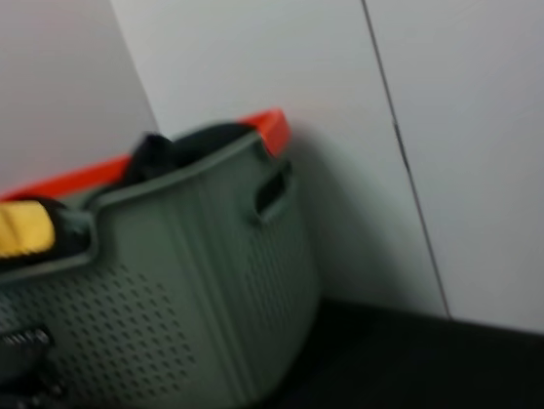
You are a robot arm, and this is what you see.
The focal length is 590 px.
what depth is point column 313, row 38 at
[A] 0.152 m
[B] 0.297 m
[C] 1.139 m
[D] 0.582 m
D
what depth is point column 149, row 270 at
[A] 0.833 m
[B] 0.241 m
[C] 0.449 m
C
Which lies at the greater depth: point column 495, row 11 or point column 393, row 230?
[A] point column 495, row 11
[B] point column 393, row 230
B
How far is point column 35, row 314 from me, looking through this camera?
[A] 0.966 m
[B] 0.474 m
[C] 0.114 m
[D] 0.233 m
B
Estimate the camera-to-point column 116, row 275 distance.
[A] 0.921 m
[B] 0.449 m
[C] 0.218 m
B
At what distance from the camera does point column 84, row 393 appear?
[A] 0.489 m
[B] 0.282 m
A
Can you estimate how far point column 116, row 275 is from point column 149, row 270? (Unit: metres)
0.025 m
